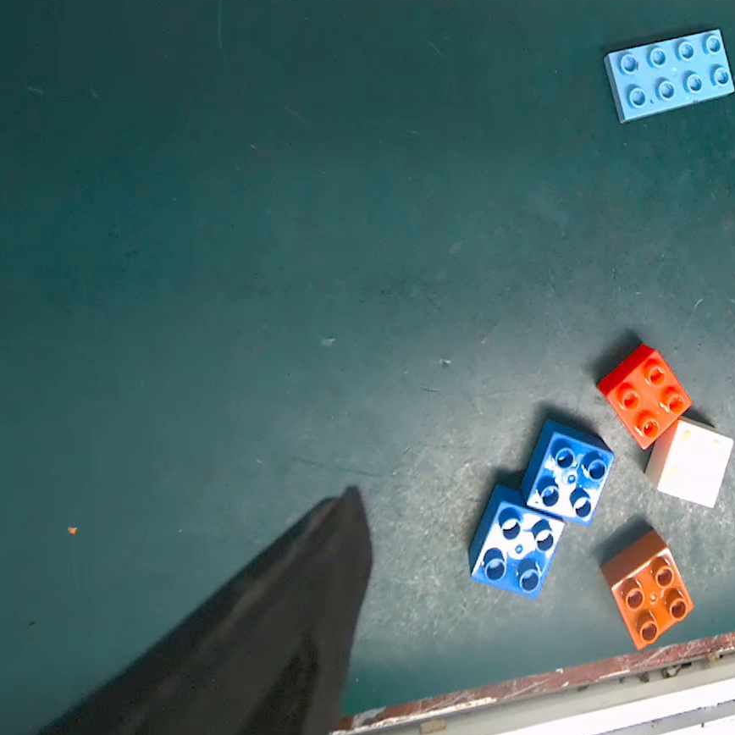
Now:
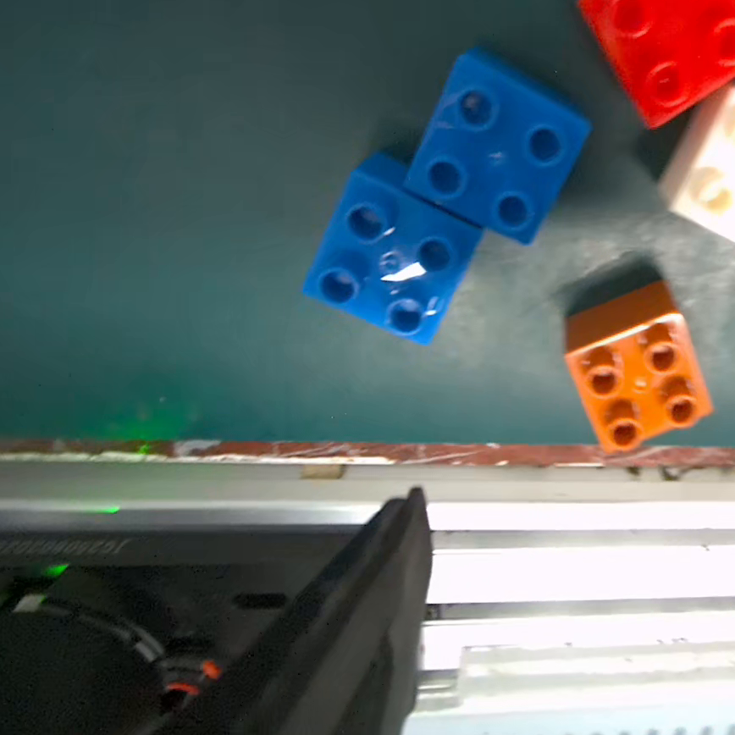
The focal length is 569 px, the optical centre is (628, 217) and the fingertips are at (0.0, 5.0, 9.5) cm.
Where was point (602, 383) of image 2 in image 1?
[633, 601]
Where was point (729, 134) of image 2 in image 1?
[680, 446]
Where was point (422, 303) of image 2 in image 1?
[537, 570]
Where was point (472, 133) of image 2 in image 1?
[560, 470]
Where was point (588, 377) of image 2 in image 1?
[626, 598]
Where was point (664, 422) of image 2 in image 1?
[670, 619]
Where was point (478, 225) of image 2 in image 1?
[564, 519]
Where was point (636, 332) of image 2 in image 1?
[647, 564]
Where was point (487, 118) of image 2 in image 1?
[567, 462]
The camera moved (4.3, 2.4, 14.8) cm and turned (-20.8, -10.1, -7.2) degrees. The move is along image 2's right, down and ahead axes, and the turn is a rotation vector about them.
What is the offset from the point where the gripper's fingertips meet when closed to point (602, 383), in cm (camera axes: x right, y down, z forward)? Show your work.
Same point in image 1: (633, 601)
Lens distortion: small
Corrected for the turn = (633, 601) rotated by (20.8, 10.1, 7.2) degrees = (697, 357)
Parallax in x = 697 - 602 = 95 px
Pixels from centre = 697 - 628 = 69 px
Depth = (focal length * move right - pixels from centre * move ahead) / parallax = (569 * 4.3 - 69 * 14.8) / 95 = (2446.7 - 1021.2) / 95 = 1425.5 / 95 = 15.0 cm
Right of the camera: about -0.7 cm
Down from the camera: about 4.1 cm
Offset = (right, down, depth) - fingertips = (-0.7, 4.1, 15.0) - (0.0, 5.0, 9.5) = (-0.7, -0.9, 5.5) cm
Between the fingers? no
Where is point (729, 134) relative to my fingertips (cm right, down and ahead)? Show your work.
Same point in image 1: (680, 446)
Lens distortion: small, but non-square pixels can throw off triangulation
Depth by eye: about 13.2 cm
Right of the camera = (x - centre x) * depth / focal length = (729 - 628) * 13.2 / 569 = 2.3 cm
Down from the camera = (y - centre y) * depth / focal length = (134 - 217) * 13.2 / 569 = -1.9 cm
Offset = (right, down, depth) - fingertips = (2.3, -1.9, 13.2) - (0.0, 5.0, 9.5) = (2.3, -6.9, 3.7) cm
Between the fingers? no
